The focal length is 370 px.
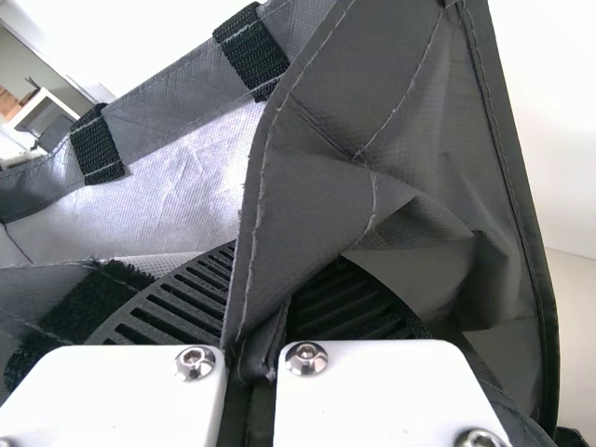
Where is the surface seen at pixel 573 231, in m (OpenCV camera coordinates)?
(0.245, 0.008, 0.323)

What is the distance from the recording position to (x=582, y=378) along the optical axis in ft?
0.916

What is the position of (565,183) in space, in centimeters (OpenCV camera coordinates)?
(23.4, -3.4, 31.7)

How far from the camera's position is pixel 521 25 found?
31.7 centimetres

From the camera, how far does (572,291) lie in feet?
1.056

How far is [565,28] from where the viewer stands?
0.299 m

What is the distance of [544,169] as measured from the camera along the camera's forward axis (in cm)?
32.8

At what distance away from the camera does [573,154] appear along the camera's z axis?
0.309 metres

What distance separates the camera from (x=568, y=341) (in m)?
0.299

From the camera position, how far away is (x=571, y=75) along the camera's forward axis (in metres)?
0.305

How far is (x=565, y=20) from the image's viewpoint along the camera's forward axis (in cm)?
29.8
